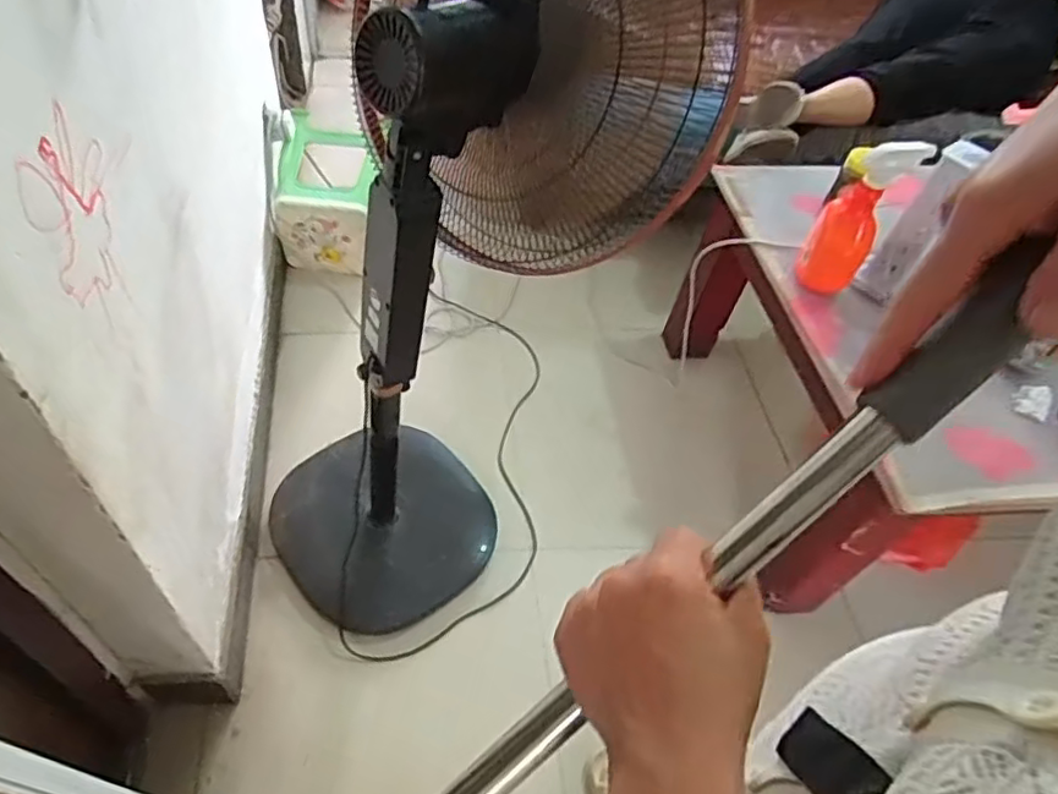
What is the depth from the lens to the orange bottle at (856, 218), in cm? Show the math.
Edges: (908, 142), (807, 291)
Physical size across the view ≈ 31.6 cm
Size in the image = √((908 - 807)² + (291 - 142)²) = 180 px
Focal length ≈ 710 px
Depth = focal length × physical size / size in the image = 710 × 31.6 / 180 = 124.6 cm
